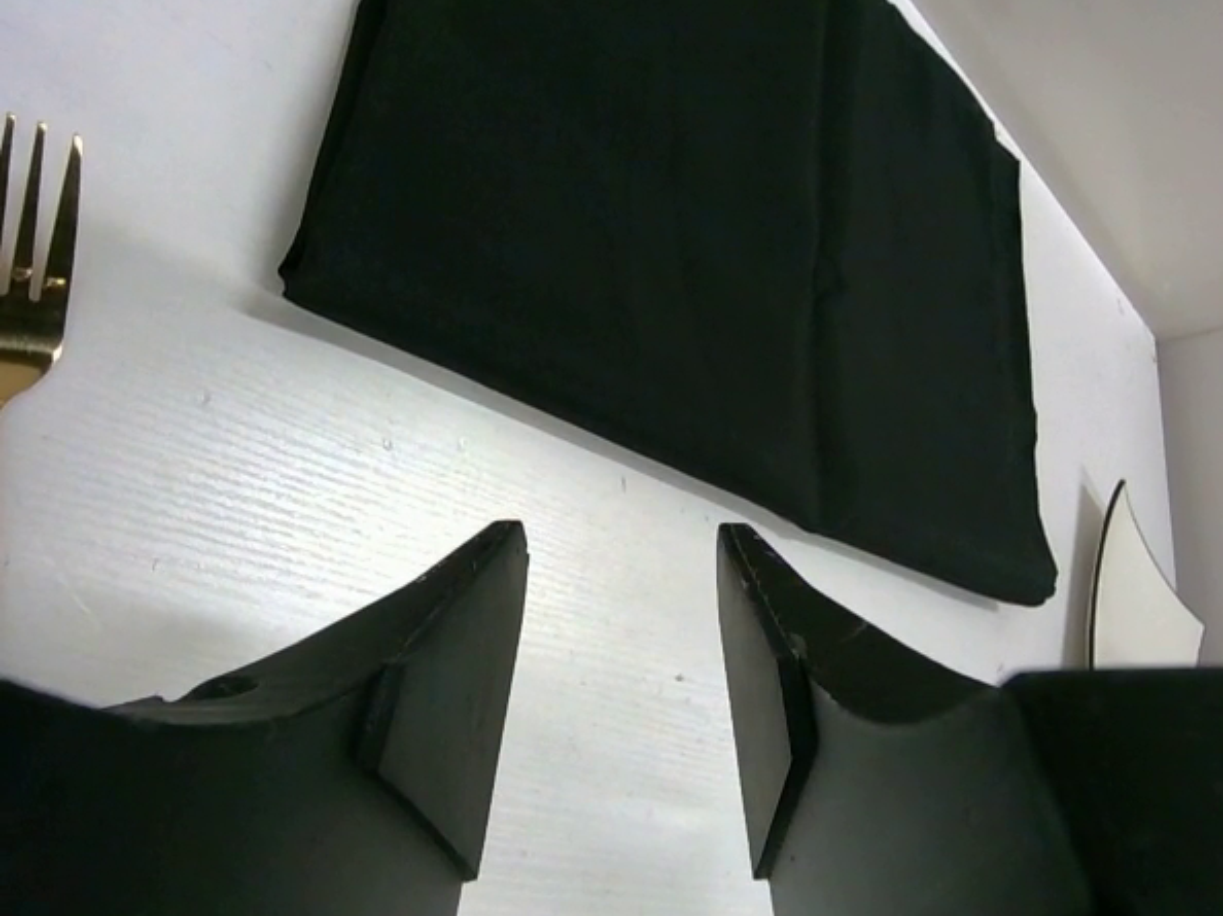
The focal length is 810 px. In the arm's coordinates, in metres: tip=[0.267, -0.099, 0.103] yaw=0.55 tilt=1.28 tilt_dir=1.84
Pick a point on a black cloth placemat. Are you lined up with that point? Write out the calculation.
Black cloth placemat: pixel (674, 192)
Where the gripper would land, going straight down: (390, 589)
Offset right in the image ≈ 0.092 m
Offset up in the image ≈ 0.158 m
Image right, in the arm's axes = (cos(yaw), sin(yaw)) = (cos(0.55), sin(0.55)) = (0.853, 0.523)
Image up, in the arm's axes = (-sin(yaw), cos(yaw)) = (-0.523, 0.853)
Move = offset right · image right + offset up · image up = 0.092 · (0.853, 0.523) + 0.158 · (-0.523, 0.853) = (-0.004, 0.183) m
Goal = tip + move = (0.267, -0.099) + (-0.004, 0.183) = (0.263, 0.084) m
Length of the move = √((-0.004)² + 0.183²) = 0.183 m
Lined up (within 0.02 m)? 0.183 ≥ 0.02, so no
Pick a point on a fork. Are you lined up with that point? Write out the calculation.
Fork: pixel (33, 305)
Where the gripper would land, going straight down: (390, 589)
Offset right in the image ≈ -0.091 m
Offset up in the image ≈ 0.055 m
Image right, in the arm's axes = (cos(yaw), sin(yaw)) = (cos(0.55), sin(0.55)) = (0.853, 0.523)
Image up, in the arm's axes = (-sin(yaw), cos(yaw)) = (-0.523, 0.853)
Move = offset right · image right + offset up · image up = -0.091 · (0.853, 0.523) + 0.055 · (-0.523, 0.853) = (-0.106, -0.001) m
Goal = tip + move = (0.267, -0.099) + (-0.106, -0.001) = (0.161, -0.100) m
Length of the move = √((-0.106)² + (-0.001)²) = 0.106 m
Lined up (within 0.02 m)? 0.106 ≥ 0.02, so no
